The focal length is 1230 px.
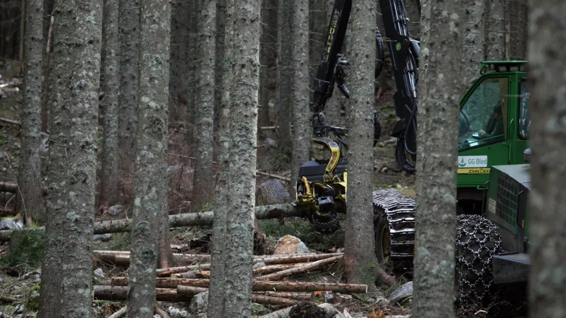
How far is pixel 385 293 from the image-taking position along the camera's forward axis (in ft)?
54.8

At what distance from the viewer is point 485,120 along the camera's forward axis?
51.6 feet

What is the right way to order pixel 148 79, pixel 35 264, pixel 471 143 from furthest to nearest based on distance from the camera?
pixel 35 264
pixel 471 143
pixel 148 79

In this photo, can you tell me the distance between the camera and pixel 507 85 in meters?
15.1

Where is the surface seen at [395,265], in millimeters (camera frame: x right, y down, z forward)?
(1648, 1565, 18016)

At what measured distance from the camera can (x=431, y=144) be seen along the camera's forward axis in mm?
9586

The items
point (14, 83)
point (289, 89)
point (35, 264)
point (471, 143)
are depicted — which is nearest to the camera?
point (471, 143)

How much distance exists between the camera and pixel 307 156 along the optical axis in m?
29.0

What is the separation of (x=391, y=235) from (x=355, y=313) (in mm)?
2863

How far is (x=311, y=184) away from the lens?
22.5 m

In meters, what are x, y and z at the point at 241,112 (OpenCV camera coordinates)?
(-0.40, -0.46, 12.12)

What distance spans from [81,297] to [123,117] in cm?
2111

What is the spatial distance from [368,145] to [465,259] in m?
4.35

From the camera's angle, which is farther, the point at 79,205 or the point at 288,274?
the point at 288,274

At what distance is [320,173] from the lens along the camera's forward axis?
22656mm

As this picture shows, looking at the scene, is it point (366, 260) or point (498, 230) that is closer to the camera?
point (498, 230)

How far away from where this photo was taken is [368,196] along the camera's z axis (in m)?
17.4

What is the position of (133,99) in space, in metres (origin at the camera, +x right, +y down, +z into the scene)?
(-4.03, -1.61, 33.03)

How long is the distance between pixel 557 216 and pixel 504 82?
11.3 metres

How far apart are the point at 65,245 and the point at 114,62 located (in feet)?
58.1

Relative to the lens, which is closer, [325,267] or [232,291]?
[232,291]

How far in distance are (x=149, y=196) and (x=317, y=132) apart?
1186 centimetres

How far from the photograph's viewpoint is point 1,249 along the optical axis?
71.4 feet
